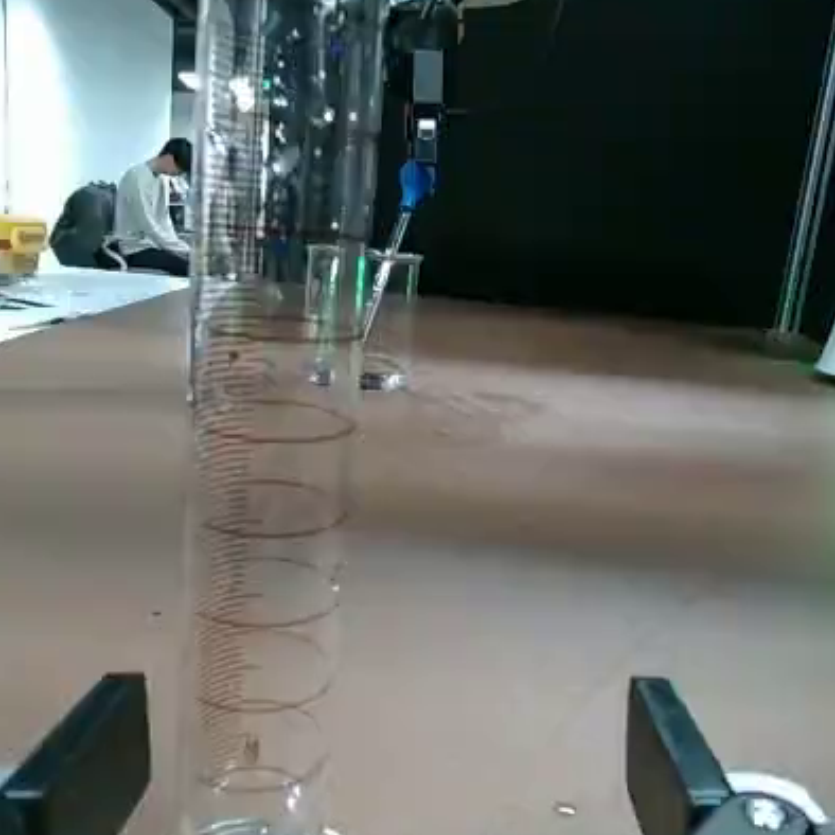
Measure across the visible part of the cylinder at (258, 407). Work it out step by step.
True size ~ 2.6 cm
Opposite edges: (194, 405), (352, 412)
Size in the image = sqrt((352 - 194)**2 + (412 - 405)**2) = 158 px
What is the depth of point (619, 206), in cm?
166.8
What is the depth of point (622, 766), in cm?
24.1
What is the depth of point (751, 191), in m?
1.689
